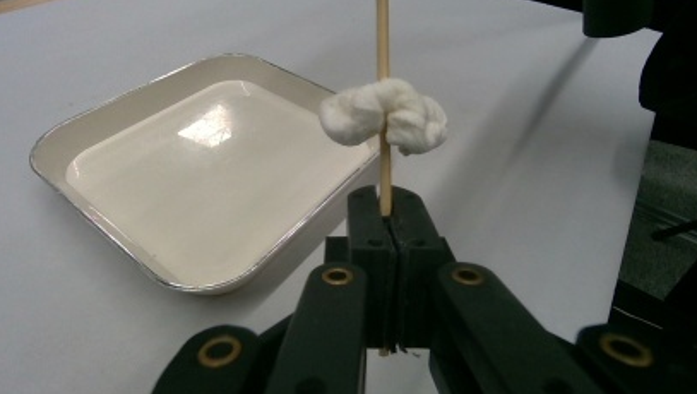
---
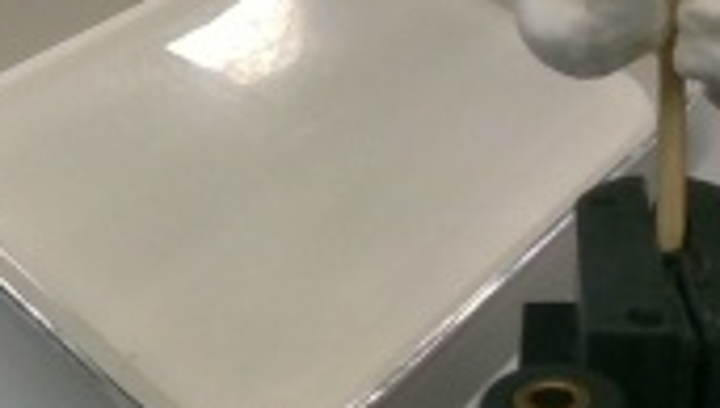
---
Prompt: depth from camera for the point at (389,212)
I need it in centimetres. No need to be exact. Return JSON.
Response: {"answer_cm": 21}

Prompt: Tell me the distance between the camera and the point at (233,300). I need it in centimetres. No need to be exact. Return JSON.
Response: {"answer_cm": 19}

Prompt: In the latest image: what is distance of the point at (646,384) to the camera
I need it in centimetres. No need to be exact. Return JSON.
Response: {"answer_cm": 8}

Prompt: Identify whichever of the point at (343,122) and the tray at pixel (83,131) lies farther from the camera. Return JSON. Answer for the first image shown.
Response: {"answer": "tray at pixel (83,131)"}

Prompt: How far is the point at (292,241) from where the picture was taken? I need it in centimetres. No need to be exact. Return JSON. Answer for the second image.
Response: {"answer_cm": 20}

